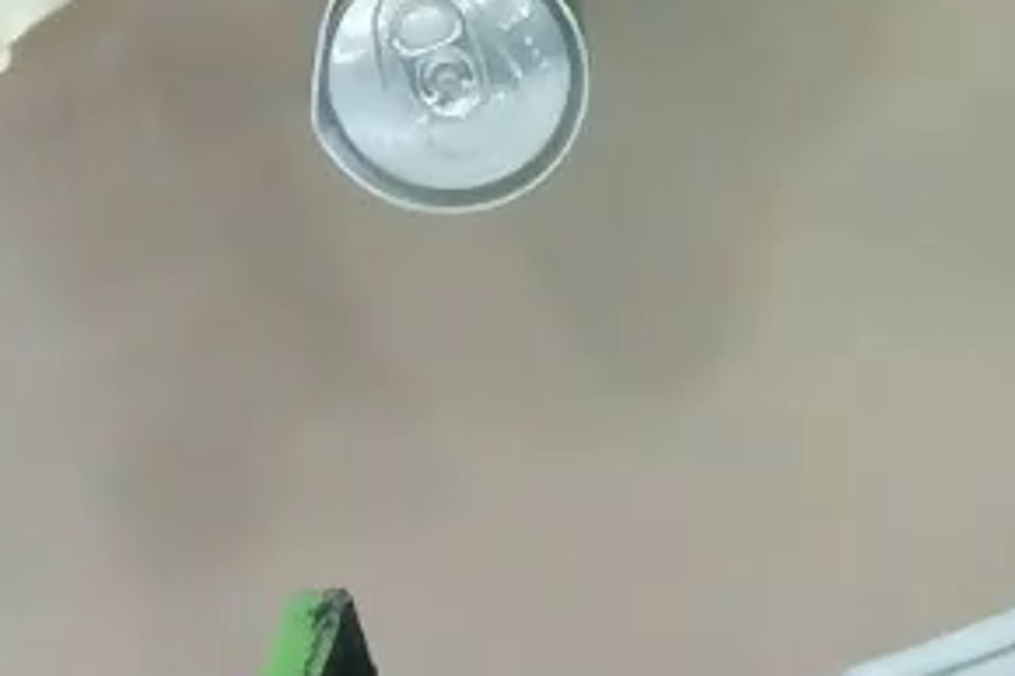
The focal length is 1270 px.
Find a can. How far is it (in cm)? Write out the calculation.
Pixel: (449, 47)
Opposite edges: (320, 36), (582, 36)
Apparent span = 582 - 320 = 262 px
Actual span ≈ 4.8 cm
Distance from the camera = focal length × actual span / apparent span = 1270 × 4.8 / 262 = 23.3 cm
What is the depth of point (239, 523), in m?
0.419
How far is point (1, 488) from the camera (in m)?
0.408
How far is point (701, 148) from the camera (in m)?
0.378
